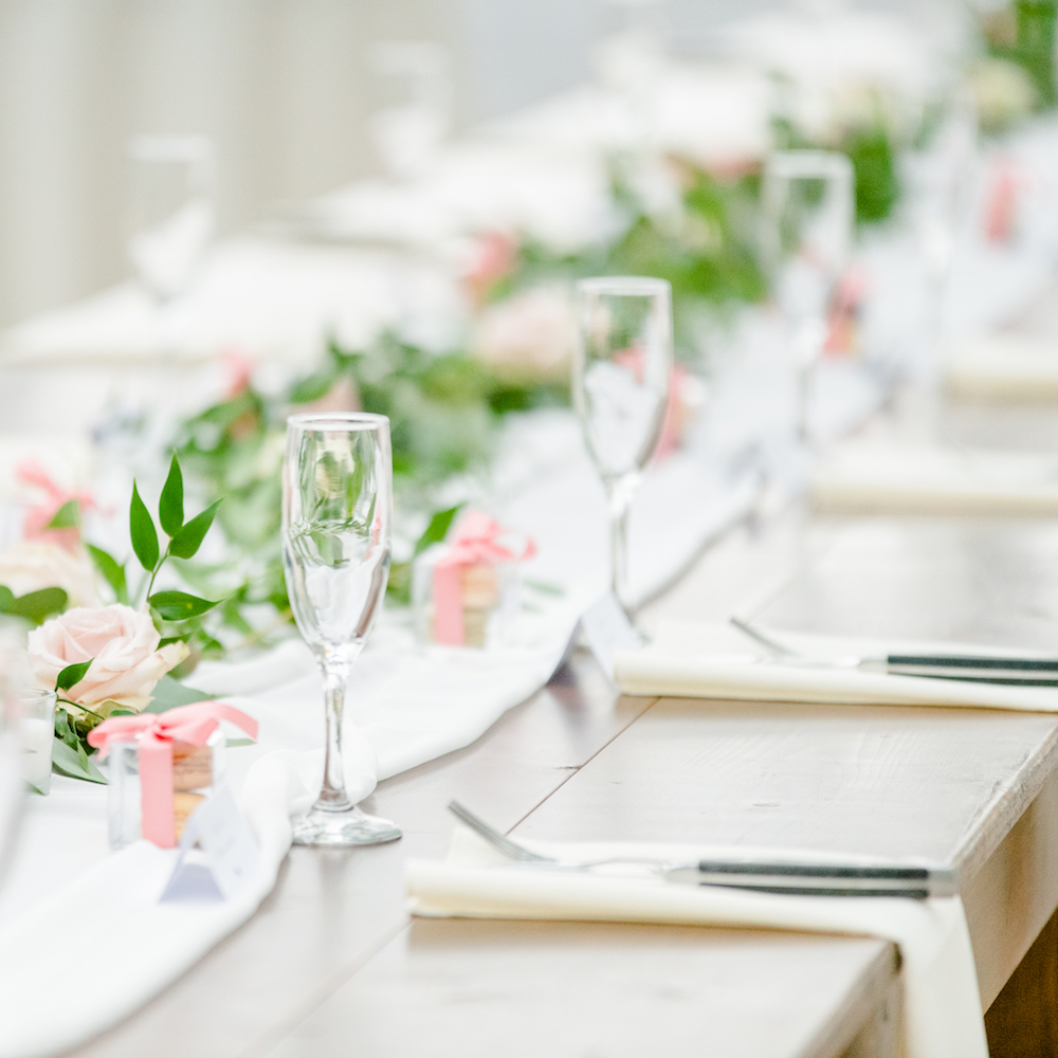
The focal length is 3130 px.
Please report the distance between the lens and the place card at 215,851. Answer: approx. 1.33 meters
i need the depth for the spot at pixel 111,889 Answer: approx. 1.32 meters
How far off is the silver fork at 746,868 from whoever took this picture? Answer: approx. 1.31 meters
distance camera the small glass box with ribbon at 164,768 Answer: approx. 1.36 meters
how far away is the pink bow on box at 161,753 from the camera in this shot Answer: approx. 1.36 meters
